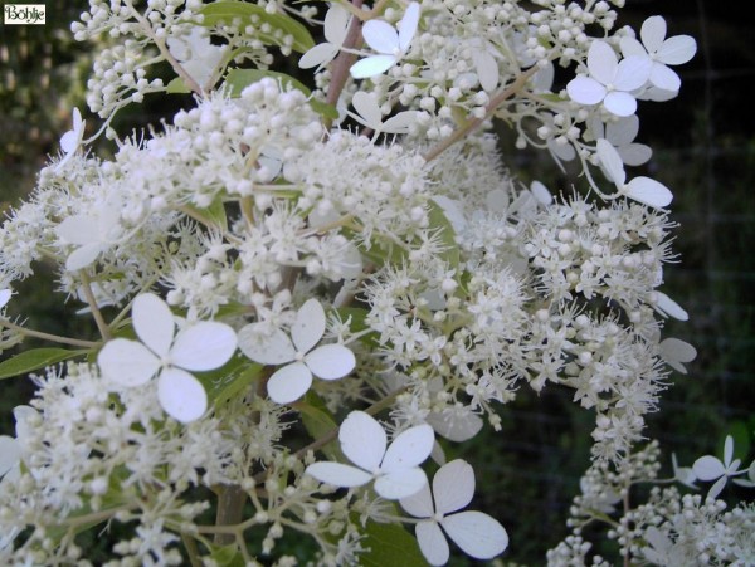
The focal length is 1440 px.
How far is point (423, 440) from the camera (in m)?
0.364
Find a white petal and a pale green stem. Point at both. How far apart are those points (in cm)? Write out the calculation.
White petal: pixel (476, 534), depth ≈ 37.9 cm
Pale green stem: pixel (95, 307), depth ≈ 40.6 cm
Difference across the image ≈ 12.2 cm
Depth difference = 40.6 - 37.9 = 2.7 cm
Distance = √(difference across the image² + depth difference²) = √(12.2² + 2.7²) = 12.5 cm
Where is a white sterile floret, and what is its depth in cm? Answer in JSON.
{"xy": [167, 356], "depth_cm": 34.2}
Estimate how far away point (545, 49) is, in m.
0.417
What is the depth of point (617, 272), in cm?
40.7
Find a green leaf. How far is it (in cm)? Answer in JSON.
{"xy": [286, 83], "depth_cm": 41.1}
